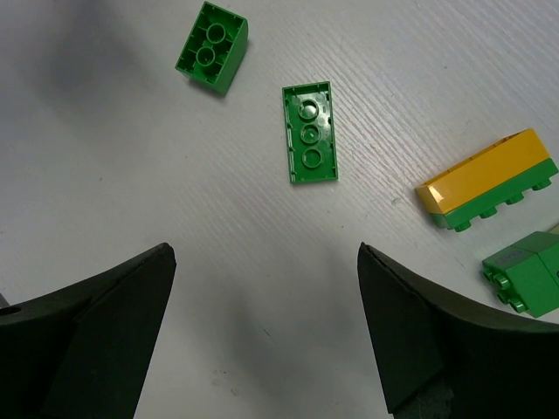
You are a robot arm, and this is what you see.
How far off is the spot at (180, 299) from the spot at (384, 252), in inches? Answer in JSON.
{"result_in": 6.0}
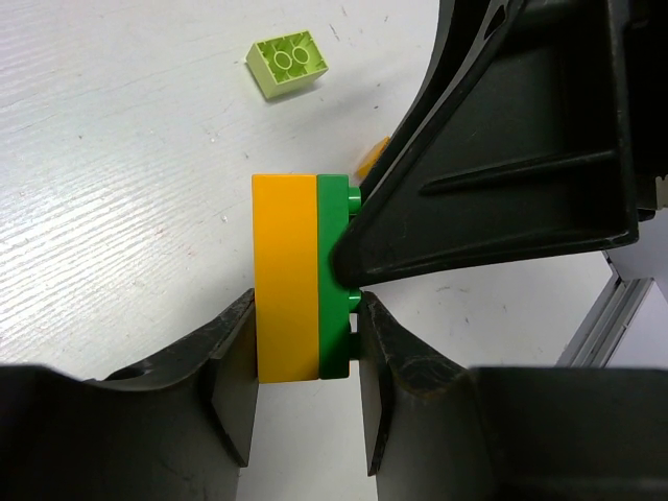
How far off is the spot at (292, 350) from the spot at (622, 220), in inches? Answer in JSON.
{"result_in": 3.8}
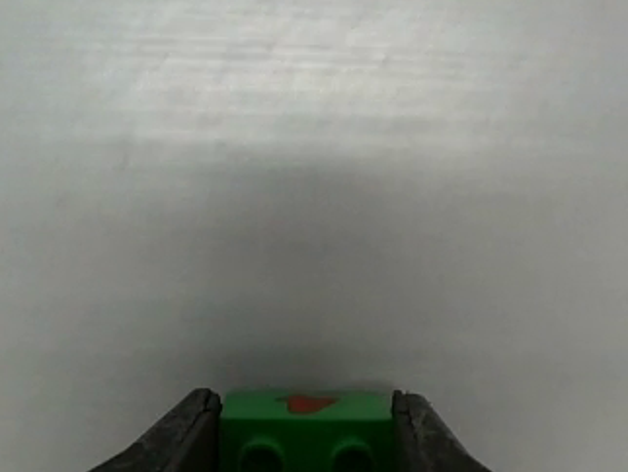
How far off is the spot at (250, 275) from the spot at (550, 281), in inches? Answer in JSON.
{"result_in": 2.4}
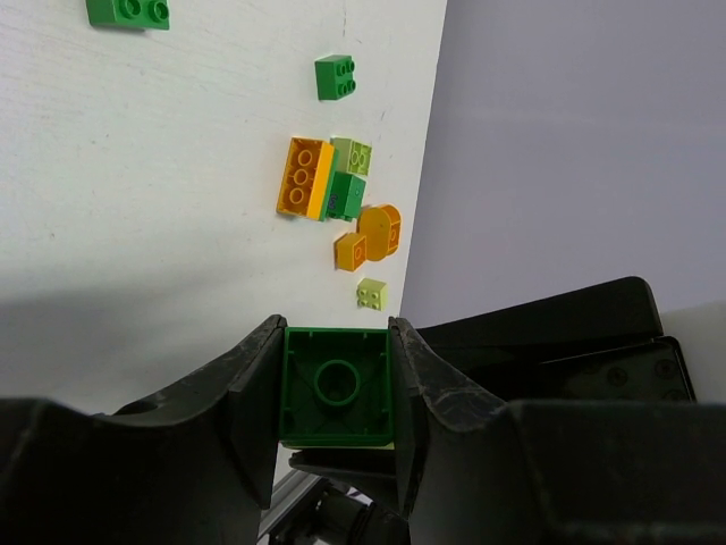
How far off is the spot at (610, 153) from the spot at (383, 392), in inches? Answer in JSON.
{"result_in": 24.8}
